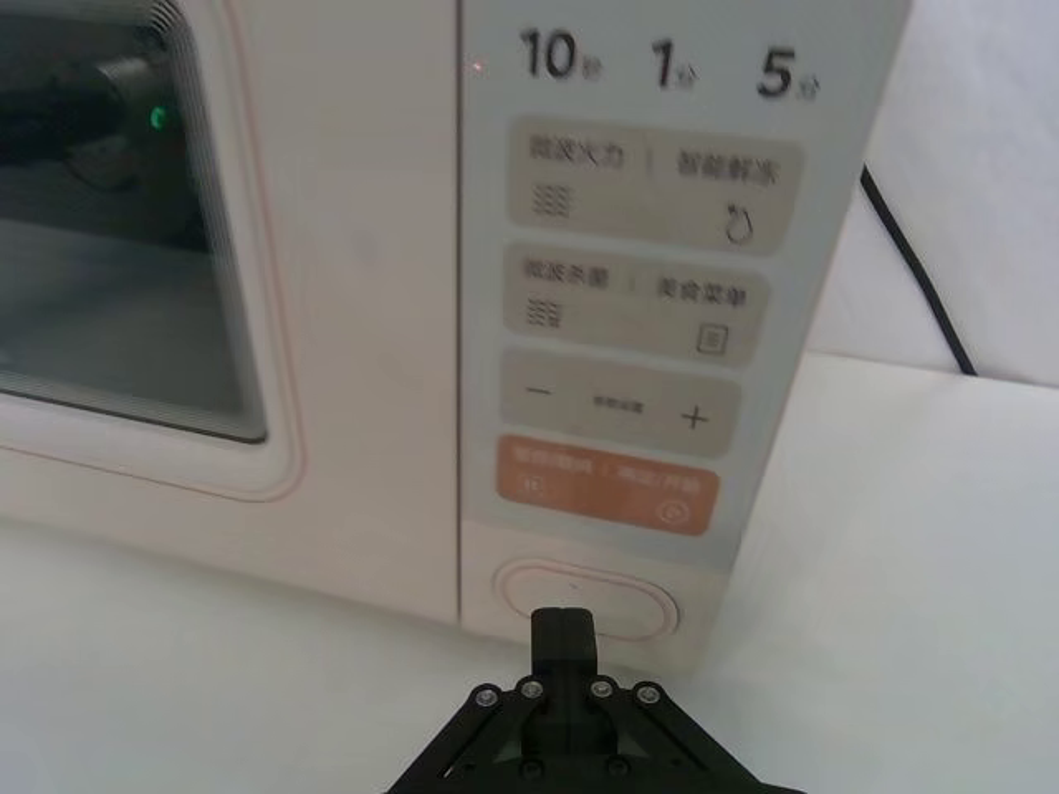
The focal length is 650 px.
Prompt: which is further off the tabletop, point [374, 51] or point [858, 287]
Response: Point [374, 51]

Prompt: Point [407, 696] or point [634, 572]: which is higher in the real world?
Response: Point [634, 572]

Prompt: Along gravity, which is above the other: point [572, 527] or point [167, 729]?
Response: Point [572, 527]

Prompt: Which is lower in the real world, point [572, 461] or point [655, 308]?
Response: Point [572, 461]

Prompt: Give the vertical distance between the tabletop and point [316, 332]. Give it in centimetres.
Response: 12.4 cm

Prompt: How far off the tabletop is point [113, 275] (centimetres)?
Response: 12.9 cm

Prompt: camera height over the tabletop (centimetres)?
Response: 20.4 cm

